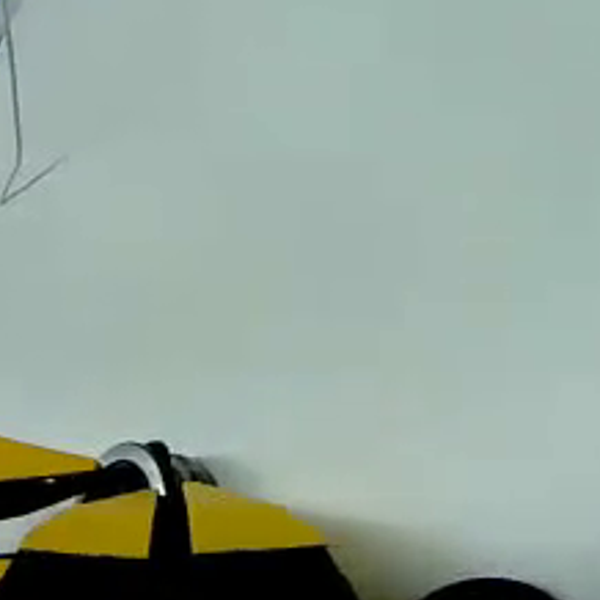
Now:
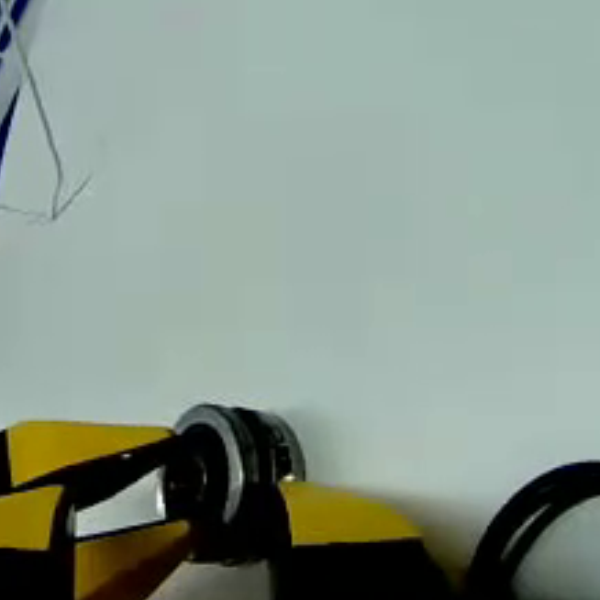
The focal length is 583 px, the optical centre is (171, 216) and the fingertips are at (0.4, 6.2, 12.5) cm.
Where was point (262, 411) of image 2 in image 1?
[190, 457]
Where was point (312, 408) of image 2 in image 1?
[237, 458]
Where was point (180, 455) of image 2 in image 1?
[102, 487]
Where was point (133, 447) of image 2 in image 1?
[57, 473]
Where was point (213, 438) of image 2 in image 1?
[137, 477]
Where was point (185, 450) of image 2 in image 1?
[108, 483]
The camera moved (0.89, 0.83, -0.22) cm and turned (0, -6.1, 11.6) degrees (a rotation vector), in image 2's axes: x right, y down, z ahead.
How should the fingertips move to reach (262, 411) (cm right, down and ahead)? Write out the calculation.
Match in image 1: (190, 457)
Lens distortion: significant, but it mostly cancels in the depth
Corrected for the turn = (190, 457) rotated by (0, 6.1, -11.6) degrees = (301, 445)
Parallax in x = 301 - 262 = 39 px
Pixels from centre = 301 - 171 = 130 px
Depth = (focal length × move right - pixels from centre × move ahead) / parallax = (583 × 0.89 - 130 × (-0.22)) / 39 = (518.87 - (-28.6)) / 39 = 547.47 / 39 = 14.0 cm
Right of the camera ≈ 2.3 cm
Down from the camera ≈ 4.9 cm
From the fingertips = (right, down, depth) - fingertips = (2.3, 4.9, 14.0) - (0.4, 6.2, 12.5) = (1.9, -1.3, 1.5) cm
Is that point where the fingertips would close? no
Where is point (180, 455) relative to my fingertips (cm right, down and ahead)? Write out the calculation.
Match in image 1: (102, 487)
Lens distortion: significant, but it mostly cancels in the depth
Corrected for the turn = (102, 487) rotated by (0, 6.1, -11.6) degrees = (220, 489)
Parallax in x = 220 - 180 = 40 px
Pixels from centre = 220 - 171 = 49 px
Depth = (focal length × move right - pixels from centre × move ahead) / parallax = (583 × 0.89 - 49 × (-0.22)) / 40 = (518.87 - (-10.78)) / 40 = 529.65 / 40 = 13.2 cm
Right of the camera ≈ 0.2 cm
Down from the camera ≈ 5.7 cm
From the fingertips = (right, down, depth) - fingertips = (0.2, 5.7, 13.2) - (0.4, 6.2, 12.5) = (-0.2, -0.5, 0.7) cm
Is that point where the fingertips would close? maybe
